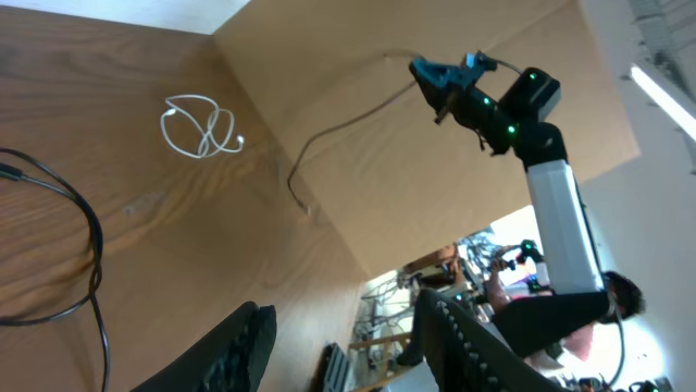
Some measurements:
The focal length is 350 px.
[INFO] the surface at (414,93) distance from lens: 88.2 cm
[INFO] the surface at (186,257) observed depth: 53.2 cm
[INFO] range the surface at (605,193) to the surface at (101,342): 411.9 cm
